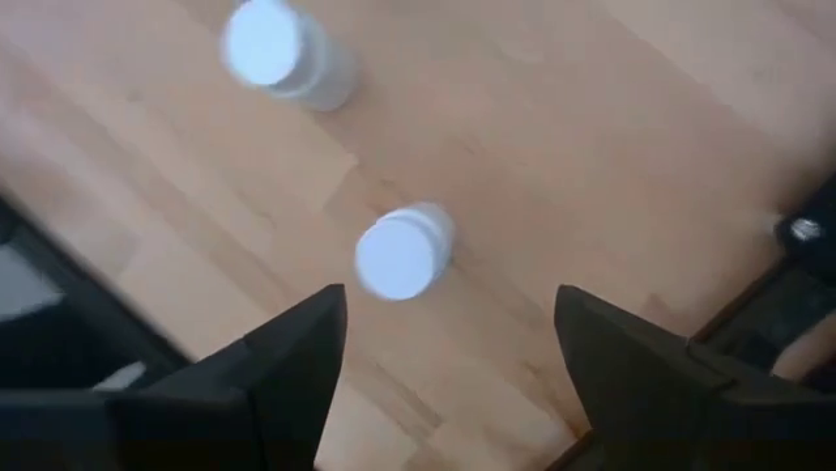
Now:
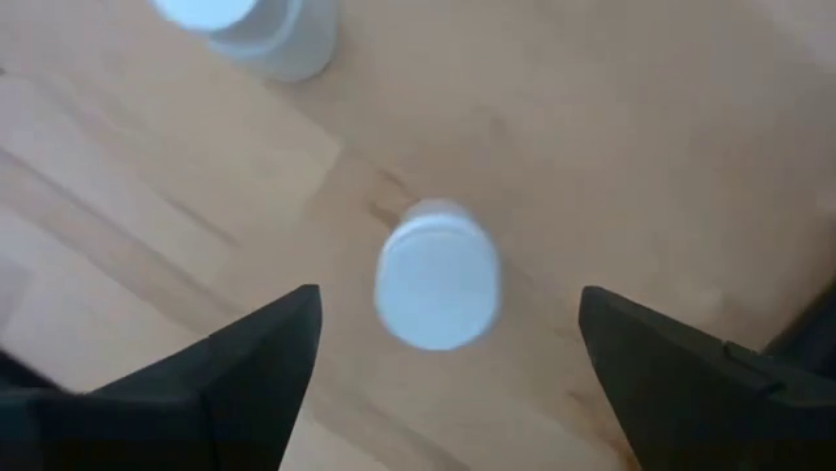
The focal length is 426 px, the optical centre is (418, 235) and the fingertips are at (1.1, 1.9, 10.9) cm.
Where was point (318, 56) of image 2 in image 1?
[341, 94]
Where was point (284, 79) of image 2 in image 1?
[317, 110]
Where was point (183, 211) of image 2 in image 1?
[243, 200]
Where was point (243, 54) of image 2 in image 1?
[289, 95]
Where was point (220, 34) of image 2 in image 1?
[274, 85]
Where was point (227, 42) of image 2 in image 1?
[279, 90]
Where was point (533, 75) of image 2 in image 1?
[496, 108]
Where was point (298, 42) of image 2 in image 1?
[327, 85]
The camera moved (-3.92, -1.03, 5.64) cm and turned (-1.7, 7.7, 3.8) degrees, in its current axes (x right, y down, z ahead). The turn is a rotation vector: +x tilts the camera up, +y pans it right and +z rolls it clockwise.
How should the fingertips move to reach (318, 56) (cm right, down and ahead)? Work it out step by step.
Same point in image 1: (341, 94)
Lens distortion: small
With the camera's turn undone = (341, 94) rotated by (1.7, -7.7, -3.8) degrees = (269, 82)
Parallax in x = 269 − 318 = -49 px
Pixels from centre = 269 − 418 = -149 px
Depth = (focal length × move right − pixels from centre × move ahead) ÷ parallax = (426 × (-3.92) − (-149) × 5.64) ÷ (-49) = (-1669.92 − (-840.36)) ÷ (-49) = -829.56 ÷ (-49) = 16.9 cm
Right of the camera = (x − centre x) × depth ÷ focal length = (318 − 418) × 16.9 ÷ 426 = -4.0 cm
Down from the camera = (y − centre y) × depth ÷ focal length = (56 − 235) × 16.9 ÷ 426 = -7.1 cm
From the fingertips = (right, down, depth) − fingertips = (-4.0, -7.1, 16.9) − (1.1, 1.9, 10.9) = (-5.1, -9.0, 6.0) cm
Between the fingers? no
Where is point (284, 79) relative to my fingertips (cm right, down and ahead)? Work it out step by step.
Same point in image 1: (317, 110)
Lens distortion: small
With the camera's turn undone = (317, 110) rotated by (1.7, -7.7, -3.8) degrees = (244, 100)
Parallax in x = 244 − 284 = -40 px
Pixels from centre = 244 − 418 = -174 px
Depth = (focal length × move right − pixels from centre × move ahead) ÷ parallax = (426 × (-3.92) − (-174) × 5.64) ÷ (-40) = (-1669.92 − (-981.36)) ÷ (-40) = -688.56 ÷ (-40) = 17.2 cm
Right of the camera = (x − centre x) × depth ÷ focal length = (284 − 418) × 17.2 ÷ 426 = -5.4 cm
Down from the camera = (y − centre y) × depth ÷ focal length = (79 − 235) × 17.2 ÷ 426 = -6.3 cm
From the fingertips = (right, down, depth) − fingertips = (-5.4, -6.3, 17.2) − (1.1, 1.9, 10.9) = (-6.5, -8.2, 6.3) cm
Between the fingers? no
